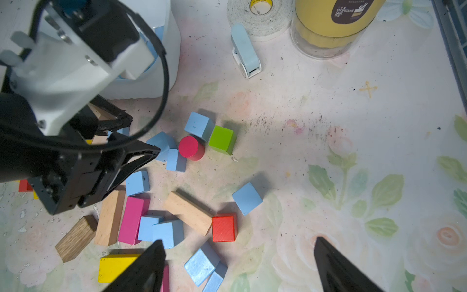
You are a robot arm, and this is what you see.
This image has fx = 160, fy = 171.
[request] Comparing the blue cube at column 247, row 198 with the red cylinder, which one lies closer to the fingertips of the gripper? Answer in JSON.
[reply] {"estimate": "blue cube"}
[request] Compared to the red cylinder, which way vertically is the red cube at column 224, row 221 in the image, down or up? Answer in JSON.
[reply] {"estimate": "down"}
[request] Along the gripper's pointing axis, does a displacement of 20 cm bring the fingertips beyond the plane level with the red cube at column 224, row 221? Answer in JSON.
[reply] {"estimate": true}
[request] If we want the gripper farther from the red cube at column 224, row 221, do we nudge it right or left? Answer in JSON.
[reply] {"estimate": "right"}
